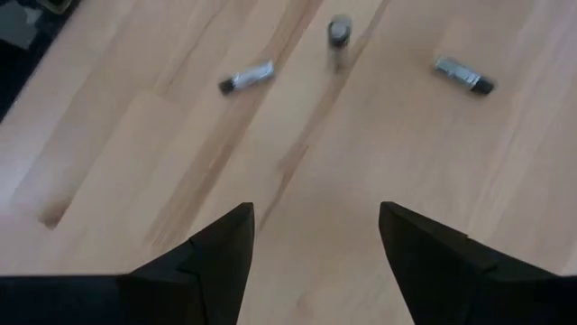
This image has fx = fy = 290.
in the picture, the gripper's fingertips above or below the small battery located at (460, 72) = below
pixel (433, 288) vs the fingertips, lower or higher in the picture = lower
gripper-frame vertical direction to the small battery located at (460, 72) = up
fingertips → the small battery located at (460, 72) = 171 mm
